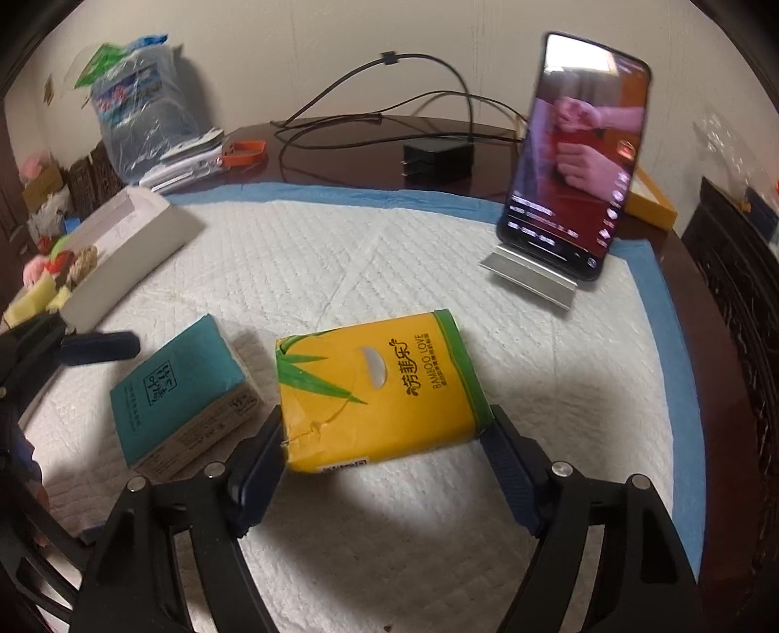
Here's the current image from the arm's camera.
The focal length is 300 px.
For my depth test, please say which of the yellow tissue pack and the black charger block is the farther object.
The black charger block
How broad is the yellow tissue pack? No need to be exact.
7 centimeters
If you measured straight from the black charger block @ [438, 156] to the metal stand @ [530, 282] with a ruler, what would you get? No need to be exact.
15 centimeters
